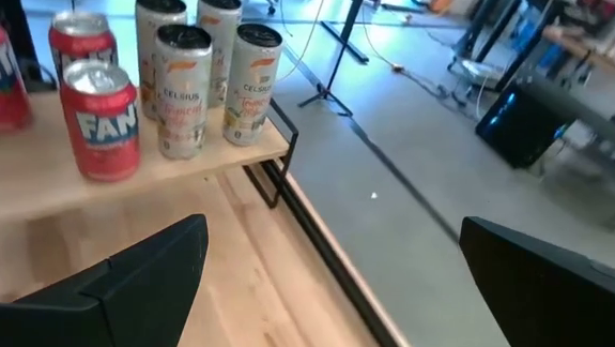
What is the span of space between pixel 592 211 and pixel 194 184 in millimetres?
2950

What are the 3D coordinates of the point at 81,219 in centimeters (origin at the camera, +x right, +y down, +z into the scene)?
(-33.3, 6.7, 51.0)

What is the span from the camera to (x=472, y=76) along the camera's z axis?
3.403 meters

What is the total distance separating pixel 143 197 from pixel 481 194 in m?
2.226

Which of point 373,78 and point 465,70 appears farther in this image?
point 465,70

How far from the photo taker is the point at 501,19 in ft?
11.552

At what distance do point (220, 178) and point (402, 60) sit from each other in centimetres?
327.1

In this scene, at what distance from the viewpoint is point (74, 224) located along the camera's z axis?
0.500 m

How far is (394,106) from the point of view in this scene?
2787mm

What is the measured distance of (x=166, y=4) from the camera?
1.281 ft

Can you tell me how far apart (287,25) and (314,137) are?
1650 millimetres

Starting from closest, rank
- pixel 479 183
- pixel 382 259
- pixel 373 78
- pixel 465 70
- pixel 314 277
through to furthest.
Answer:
pixel 314 277 → pixel 382 259 → pixel 479 183 → pixel 373 78 → pixel 465 70

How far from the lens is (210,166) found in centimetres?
45.2

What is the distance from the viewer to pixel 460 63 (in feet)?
11.537

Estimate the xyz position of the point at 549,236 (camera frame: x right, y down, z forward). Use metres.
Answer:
(1.525, 0.395, 2.159)

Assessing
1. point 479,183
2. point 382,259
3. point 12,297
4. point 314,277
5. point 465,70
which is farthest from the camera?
point 465,70

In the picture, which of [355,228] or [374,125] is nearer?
[355,228]

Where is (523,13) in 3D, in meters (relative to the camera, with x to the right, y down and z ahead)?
(2.424, -1.793, 3.814)

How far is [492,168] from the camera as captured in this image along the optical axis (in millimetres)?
2530

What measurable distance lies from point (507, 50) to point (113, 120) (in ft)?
16.172

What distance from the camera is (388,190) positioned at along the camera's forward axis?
6.753ft

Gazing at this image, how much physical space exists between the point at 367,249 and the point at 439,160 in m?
1.054

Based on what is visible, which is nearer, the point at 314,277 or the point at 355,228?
the point at 314,277
